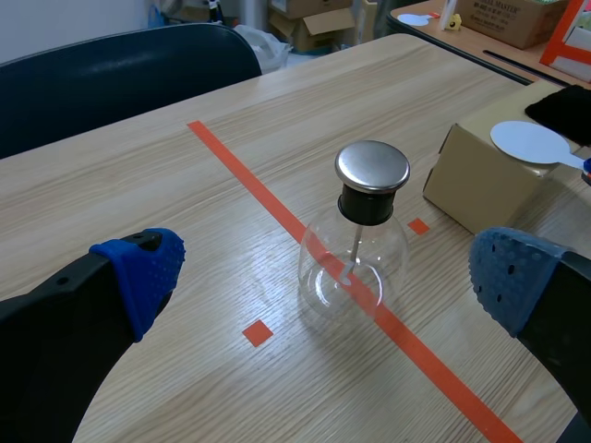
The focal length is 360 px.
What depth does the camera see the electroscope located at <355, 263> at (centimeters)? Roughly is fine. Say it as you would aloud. twenty-nine centimetres
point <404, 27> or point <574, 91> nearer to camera point <574, 91>
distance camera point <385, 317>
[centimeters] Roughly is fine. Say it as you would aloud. thirty-four centimetres
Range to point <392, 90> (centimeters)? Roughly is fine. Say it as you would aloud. sixty-one centimetres
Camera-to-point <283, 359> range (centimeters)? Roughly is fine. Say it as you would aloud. thirty-one centimetres
